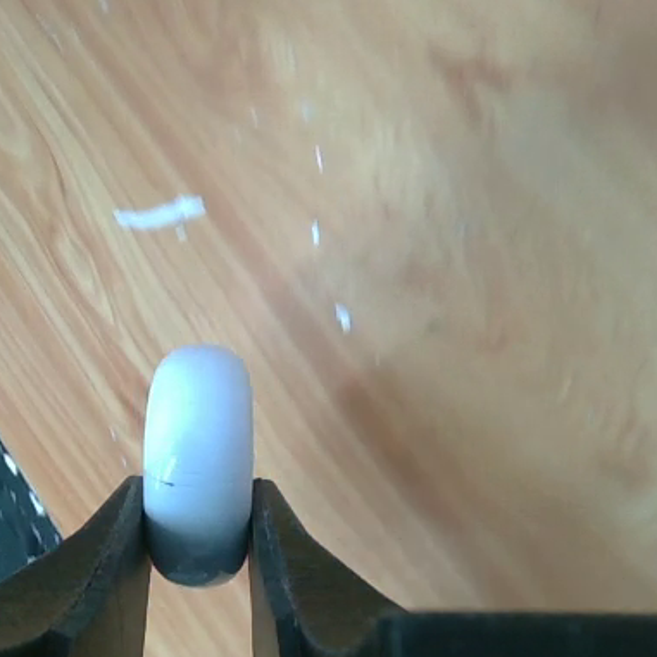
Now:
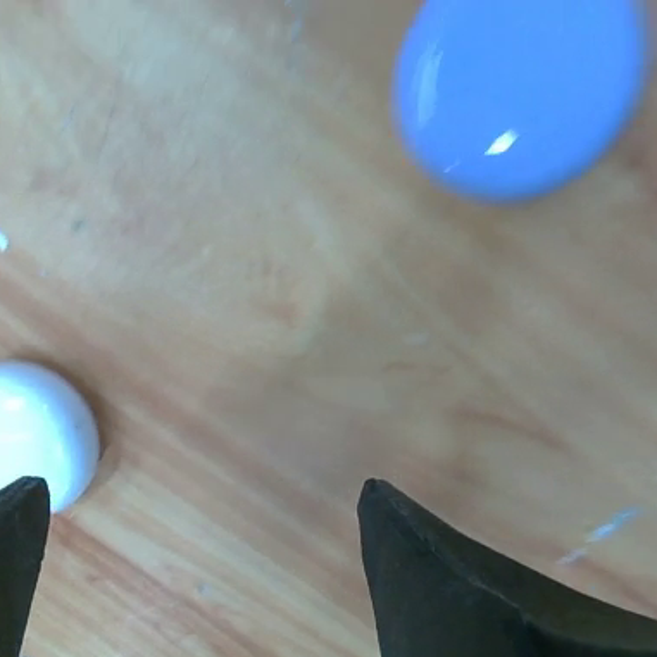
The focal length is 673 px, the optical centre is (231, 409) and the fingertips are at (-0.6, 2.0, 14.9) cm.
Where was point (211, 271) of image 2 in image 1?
[562, 412]
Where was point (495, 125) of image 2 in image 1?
out of view
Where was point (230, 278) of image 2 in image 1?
[581, 424]
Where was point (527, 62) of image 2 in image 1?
out of view
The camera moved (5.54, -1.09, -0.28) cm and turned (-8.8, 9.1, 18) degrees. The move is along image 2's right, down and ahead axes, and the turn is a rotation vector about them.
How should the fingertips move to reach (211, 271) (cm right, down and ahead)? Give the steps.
Same point in image 1: (562, 412)
Lens distortion: small
Corrected for the turn = (562, 412) rotated by (8.8, -9.1, -18) degrees = (415, 230)
Parallax in x = 415 - 211 = 204 px
Pixels from centre = 415 - 231 = 184 px
Depth = (focal length * move right - pixels from centre * move ahead) / parallax = (673 * 5.54 - 184 * (-0.28)) / 204 = (3728.42 - (-51.52)) / 204 = 3779.94 / 204 = 18.5 cm
Right of the camera = (x - centre x) * depth / focal length = (211 - 231) * 18.5 / 673 = -0.5 cm
Down from the camera = (y - centre y) * depth / focal length = (271 - 409) * 18.5 / 673 = -3.8 cm
From the fingertips = (right, down, depth) - fingertips = (-0.5, -3.8, 18.5) - (-0.6, 2.0, 14.9) = (0.1, -5.8, 3.6) cm
Between the fingers? no
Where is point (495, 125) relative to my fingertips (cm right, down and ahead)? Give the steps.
Same point in image 1: out of view, so can't triangulate
Depth ≈ 13.9 cm
Right of the camera = (x - centre x) * depth / focal length = (495 - 231) * 13.9 / 673 = 5.5 cm
Down from the camera = (y - centre y) * depth / focal length = (125 - 409) * 13.9 / 673 = -5.9 cm
From the fingertips = (right, down, depth) - fingertips = (5.5, -5.9, 13.9) - (-0.6, 2.0, 14.9) = (6.1, -7.9, -1.0) cm
Between the fingers? no
